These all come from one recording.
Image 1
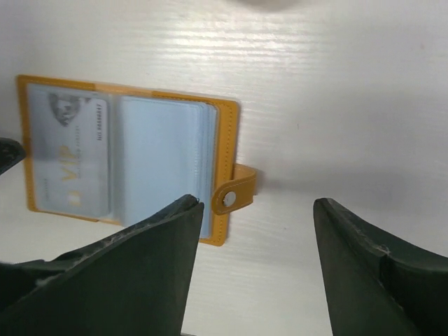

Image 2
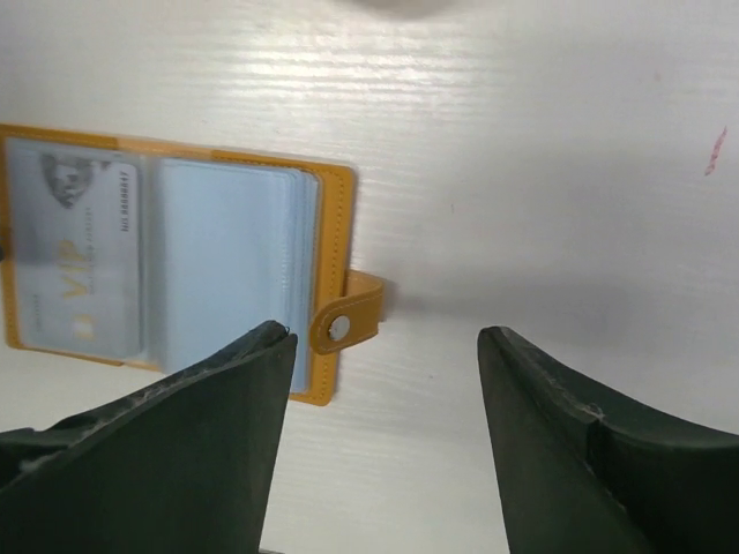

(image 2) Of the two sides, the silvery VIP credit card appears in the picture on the left.
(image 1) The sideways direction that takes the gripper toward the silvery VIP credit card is left.
